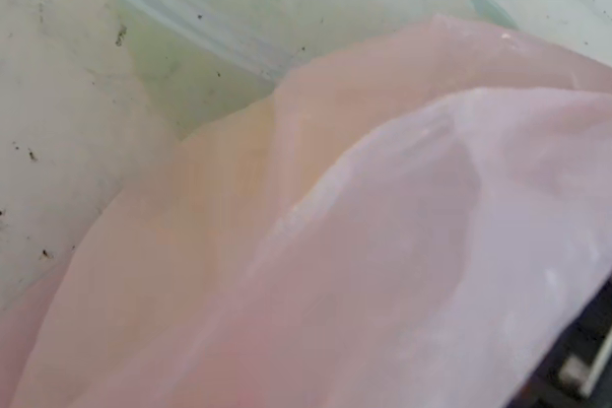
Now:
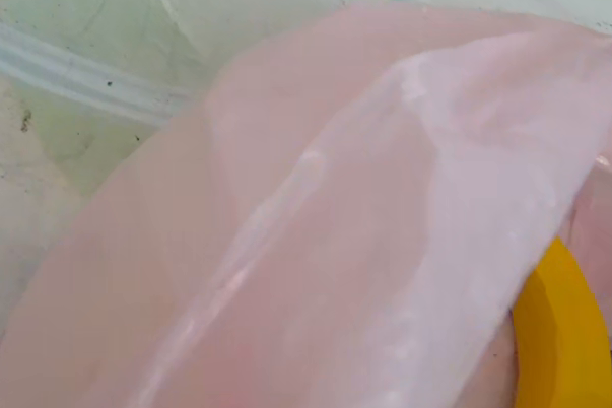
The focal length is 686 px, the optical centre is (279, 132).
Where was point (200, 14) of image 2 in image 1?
out of view
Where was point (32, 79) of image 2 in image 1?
out of view
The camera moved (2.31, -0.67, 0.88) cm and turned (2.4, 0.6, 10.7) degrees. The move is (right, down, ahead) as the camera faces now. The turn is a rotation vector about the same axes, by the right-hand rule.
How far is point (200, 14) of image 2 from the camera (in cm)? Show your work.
Same point in image 1: out of view, so can't triangulate
Depth ≈ 28.7 cm
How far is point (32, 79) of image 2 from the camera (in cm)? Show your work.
Same point in image 1: out of view, so can't triangulate
Depth ≈ 23.6 cm
